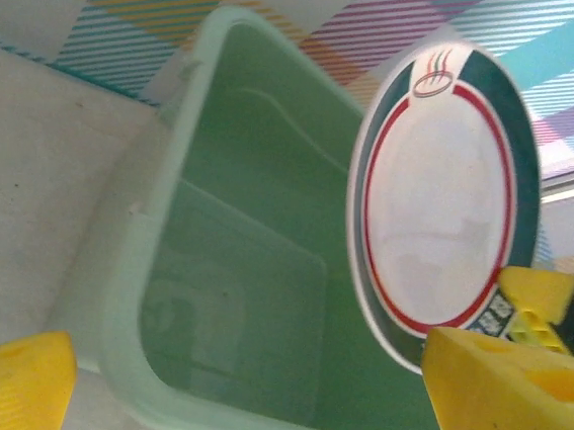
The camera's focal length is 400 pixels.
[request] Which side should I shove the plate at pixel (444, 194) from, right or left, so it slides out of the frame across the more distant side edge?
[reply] right
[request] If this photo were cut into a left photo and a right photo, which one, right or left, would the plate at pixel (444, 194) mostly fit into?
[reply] right
